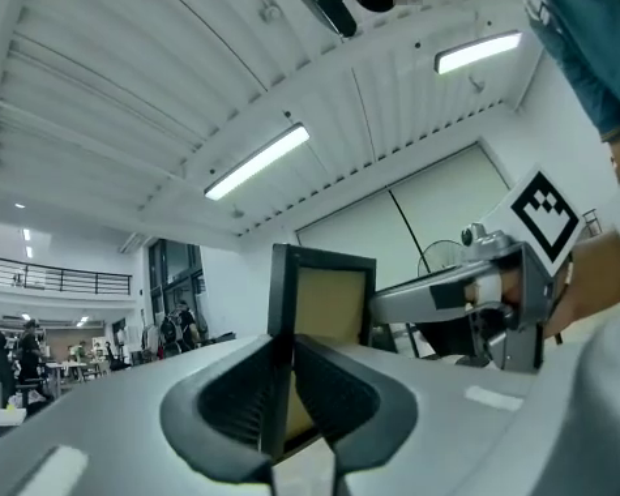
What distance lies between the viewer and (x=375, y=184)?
3.019 m

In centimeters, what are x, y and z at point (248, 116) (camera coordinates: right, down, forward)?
(-50.9, -113.6, 144.8)

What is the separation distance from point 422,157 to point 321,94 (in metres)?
2.021

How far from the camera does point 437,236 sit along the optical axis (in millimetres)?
2728

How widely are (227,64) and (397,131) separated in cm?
225.2

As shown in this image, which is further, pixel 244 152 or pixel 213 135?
pixel 244 152

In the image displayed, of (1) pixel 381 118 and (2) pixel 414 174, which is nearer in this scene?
(1) pixel 381 118

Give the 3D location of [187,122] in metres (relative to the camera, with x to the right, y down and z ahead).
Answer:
(-1.040, -1.099, 1.326)

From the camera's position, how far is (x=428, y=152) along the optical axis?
8.859 ft

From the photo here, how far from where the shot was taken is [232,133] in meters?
1.518

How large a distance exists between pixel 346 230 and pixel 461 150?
7.819ft

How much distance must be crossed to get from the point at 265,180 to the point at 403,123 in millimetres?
2026

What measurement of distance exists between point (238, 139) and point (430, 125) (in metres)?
2.714

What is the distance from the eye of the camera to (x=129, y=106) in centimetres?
94.6

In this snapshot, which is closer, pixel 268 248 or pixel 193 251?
pixel 268 248

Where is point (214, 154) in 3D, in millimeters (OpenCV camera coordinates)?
(-897, -898, 1636)

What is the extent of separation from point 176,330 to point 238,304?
1.458 meters

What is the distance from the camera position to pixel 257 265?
3.687m

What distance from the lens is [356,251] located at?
3.179m

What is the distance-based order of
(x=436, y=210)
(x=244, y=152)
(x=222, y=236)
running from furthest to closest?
1. (x=222, y=236)
2. (x=436, y=210)
3. (x=244, y=152)

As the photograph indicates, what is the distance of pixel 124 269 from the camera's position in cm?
432.8

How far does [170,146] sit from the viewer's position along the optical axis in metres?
1.474

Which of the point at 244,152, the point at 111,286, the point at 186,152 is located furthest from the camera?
the point at 111,286
